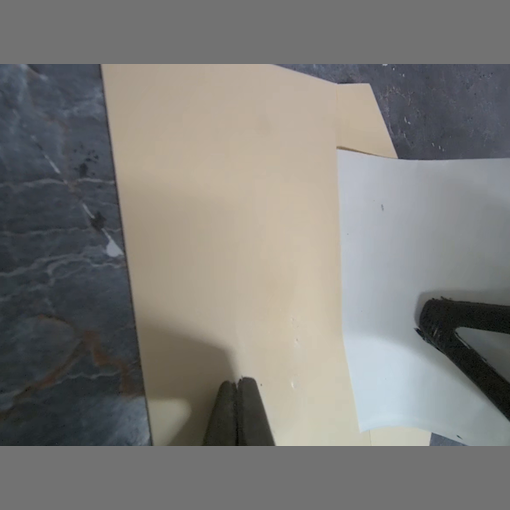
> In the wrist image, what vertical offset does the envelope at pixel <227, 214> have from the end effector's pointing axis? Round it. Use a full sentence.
According to the wrist camera, the envelope at pixel <227, 214> sits relative to the claw's center line at 5 centimeters up.
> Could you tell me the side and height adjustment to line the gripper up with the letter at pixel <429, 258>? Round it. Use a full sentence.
The horizontal and vertical correction to target the letter at pixel <429, 258> is 10 centimeters right and 1 centimeter up.
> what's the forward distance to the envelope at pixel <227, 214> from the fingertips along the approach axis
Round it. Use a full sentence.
The approach depth from the fingertips to the envelope at pixel <227, 214> is about 3 centimeters.
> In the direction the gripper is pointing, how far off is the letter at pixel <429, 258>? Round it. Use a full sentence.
In the gripper's forward direction, the gap from the tips to the letter at pixel <429, 258> measures 6 centimeters.
